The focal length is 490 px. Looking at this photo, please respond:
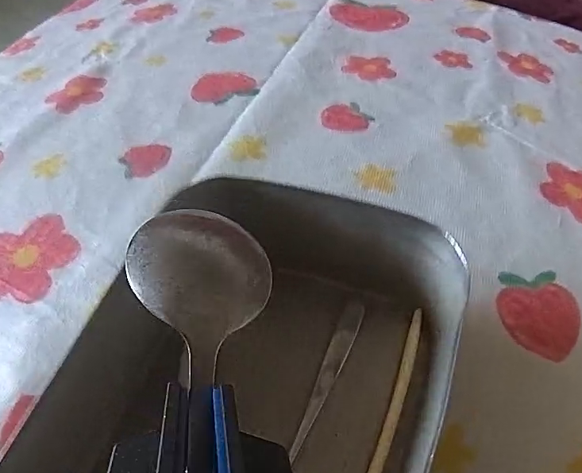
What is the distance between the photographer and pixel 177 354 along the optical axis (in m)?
0.20

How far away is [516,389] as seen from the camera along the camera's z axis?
193mm

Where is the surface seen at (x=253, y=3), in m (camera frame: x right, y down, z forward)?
(-0.030, -0.248, 0.479)

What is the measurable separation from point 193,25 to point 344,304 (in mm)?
349

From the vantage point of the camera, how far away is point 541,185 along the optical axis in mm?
281

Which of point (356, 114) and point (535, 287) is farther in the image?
point (356, 114)

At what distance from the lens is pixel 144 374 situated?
19.7cm

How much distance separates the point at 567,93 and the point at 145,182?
35.0cm

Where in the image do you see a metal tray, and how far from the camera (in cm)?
(450, 253), 17.7 cm

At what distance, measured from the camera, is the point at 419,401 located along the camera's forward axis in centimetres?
18.7

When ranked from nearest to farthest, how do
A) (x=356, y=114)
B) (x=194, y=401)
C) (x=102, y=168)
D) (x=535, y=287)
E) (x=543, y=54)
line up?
(x=194, y=401) → (x=535, y=287) → (x=102, y=168) → (x=356, y=114) → (x=543, y=54)

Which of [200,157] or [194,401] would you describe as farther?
[200,157]

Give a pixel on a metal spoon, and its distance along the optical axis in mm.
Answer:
(198, 277), 135 mm

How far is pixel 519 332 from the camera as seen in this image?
21.2cm

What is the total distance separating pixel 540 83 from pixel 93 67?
394 millimetres

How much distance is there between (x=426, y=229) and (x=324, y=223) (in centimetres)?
4.4

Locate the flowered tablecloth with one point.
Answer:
(123, 102)

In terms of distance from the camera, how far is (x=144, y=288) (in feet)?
0.42

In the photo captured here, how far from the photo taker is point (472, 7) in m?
0.48

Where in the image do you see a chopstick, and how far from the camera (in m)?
(393, 404), 0.185 m

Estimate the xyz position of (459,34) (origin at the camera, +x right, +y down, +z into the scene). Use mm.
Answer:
(168, -193, 425)
